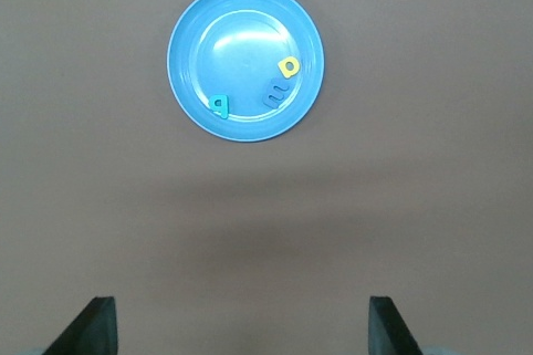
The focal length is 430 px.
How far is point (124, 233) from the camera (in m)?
0.597
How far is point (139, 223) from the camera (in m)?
0.595
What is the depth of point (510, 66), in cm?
56.0
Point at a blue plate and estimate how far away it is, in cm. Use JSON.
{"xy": [234, 34], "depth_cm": 55.0}
